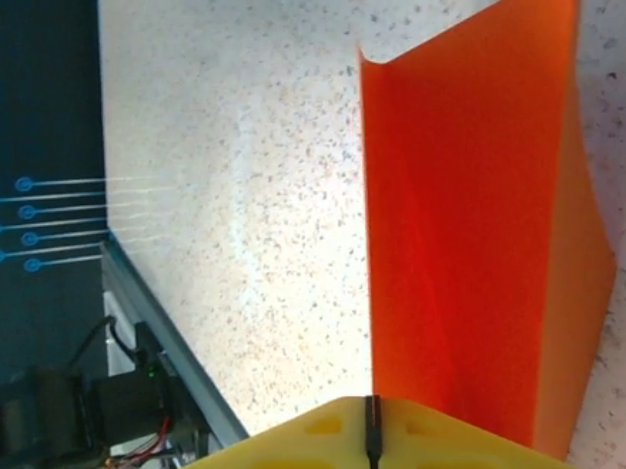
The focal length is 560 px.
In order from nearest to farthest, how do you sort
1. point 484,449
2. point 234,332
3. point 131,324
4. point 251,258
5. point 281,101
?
point 484,449
point 281,101
point 251,258
point 234,332
point 131,324

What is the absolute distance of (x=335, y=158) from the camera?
0.257 metres

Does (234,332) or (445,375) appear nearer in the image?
(445,375)

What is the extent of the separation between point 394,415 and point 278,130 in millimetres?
240

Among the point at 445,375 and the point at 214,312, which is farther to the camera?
the point at 214,312

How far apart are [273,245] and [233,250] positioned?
0.204 feet

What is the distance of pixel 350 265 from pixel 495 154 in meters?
0.116

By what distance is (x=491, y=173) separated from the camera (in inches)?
6.14

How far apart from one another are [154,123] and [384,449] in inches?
18.91

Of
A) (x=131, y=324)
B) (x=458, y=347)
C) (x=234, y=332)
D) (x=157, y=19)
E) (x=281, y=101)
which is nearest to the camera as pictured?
(x=458, y=347)

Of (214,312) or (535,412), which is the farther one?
(214,312)

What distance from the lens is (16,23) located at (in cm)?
68.3

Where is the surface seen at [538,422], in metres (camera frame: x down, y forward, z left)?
(0.053, 0.154, -0.064)

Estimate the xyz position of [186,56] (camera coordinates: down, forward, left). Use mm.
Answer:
(-131, 418, 93)

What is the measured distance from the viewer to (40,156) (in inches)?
29.10

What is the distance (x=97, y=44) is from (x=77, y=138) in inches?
4.85

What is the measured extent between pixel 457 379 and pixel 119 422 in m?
0.415

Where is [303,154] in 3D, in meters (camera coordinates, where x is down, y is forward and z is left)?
(-0.040, 0.284, 0.005)

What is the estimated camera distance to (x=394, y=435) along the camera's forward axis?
7.5 cm

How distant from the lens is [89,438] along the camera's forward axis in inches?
19.15

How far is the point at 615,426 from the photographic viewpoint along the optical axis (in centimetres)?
14.9

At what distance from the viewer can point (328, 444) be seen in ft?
0.240

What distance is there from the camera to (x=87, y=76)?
2.409ft
